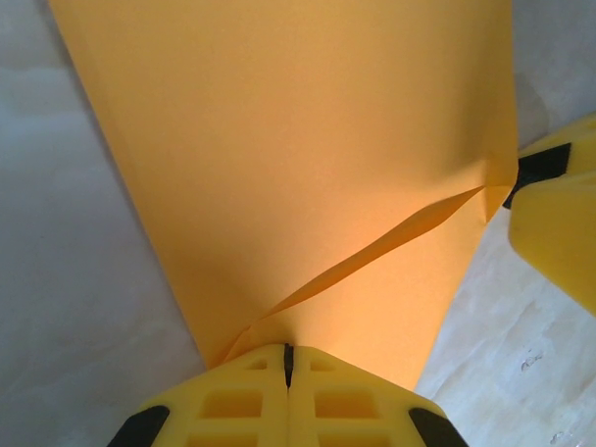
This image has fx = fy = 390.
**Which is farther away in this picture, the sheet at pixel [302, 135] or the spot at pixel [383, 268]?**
the spot at pixel [383, 268]

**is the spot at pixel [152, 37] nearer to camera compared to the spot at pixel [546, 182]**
yes

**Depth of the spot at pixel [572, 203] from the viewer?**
about 7.4 cm

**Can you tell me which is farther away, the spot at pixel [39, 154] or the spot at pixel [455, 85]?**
the spot at pixel [455, 85]

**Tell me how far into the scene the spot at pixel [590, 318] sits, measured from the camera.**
about 17.5 cm

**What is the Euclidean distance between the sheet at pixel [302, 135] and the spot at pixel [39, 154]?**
about 4.8 cm

